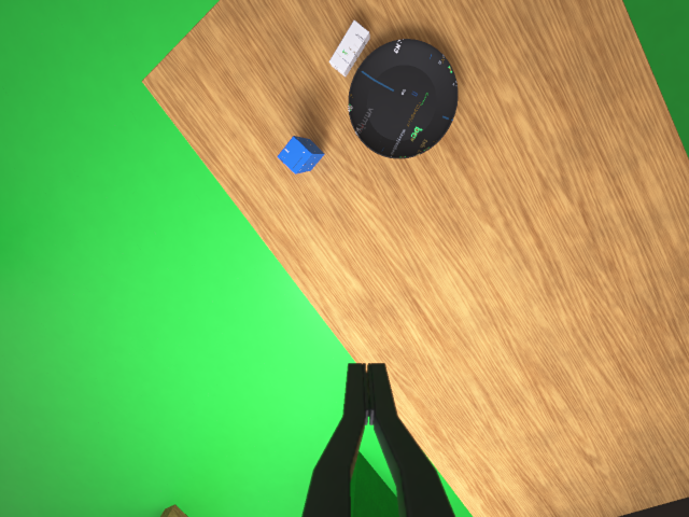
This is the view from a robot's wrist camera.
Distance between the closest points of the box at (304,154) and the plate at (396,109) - 5.9 cm
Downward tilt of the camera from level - 71°
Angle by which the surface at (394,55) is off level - 33°
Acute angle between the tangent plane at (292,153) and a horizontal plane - 0°
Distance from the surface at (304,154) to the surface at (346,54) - 15.8 cm
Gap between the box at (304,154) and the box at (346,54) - 10.4 cm
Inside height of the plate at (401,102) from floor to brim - 1.9 cm
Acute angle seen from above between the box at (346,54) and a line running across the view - 54°
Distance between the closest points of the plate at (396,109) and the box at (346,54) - 1.2 cm
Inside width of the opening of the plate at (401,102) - 15.2 cm
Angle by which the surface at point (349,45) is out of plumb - 90°
